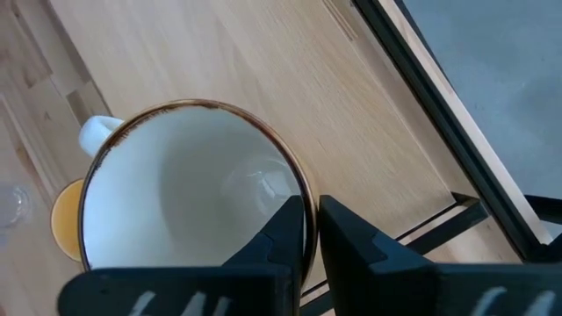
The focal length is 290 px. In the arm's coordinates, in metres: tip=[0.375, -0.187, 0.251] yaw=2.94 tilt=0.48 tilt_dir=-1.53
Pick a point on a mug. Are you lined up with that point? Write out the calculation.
Mug: at (196, 174)
Going straight down, the gripper lands at: (317, 197)
Offset right in the image ~ -0.057 m
Offset up in the image ~ 0.014 m
Image right, in the arm's axes = (cos(yaw), sin(yaw)) = (cos(2.94), sin(2.94)) = (-0.980, 0.200)
Image up, in the arm's axes = (-sin(yaw), cos(yaw)) = (-0.200, -0.980)
Move = offset right * image right + offset up * image up = -0.057 * (-0.980, 0.200) + 0.014 * (-0.200, -0.980) = (0.053, -0.025) m
New position = tip + move = (0.375, -0.187) + (0.053, -0.025) = (0.428, -0.212) m
Distance to move = sqrt(0.053**2 + (-0.025)**2) = 0.059 m
Lined up (within 0.02 m)? 0.059 >= 0.02, so no
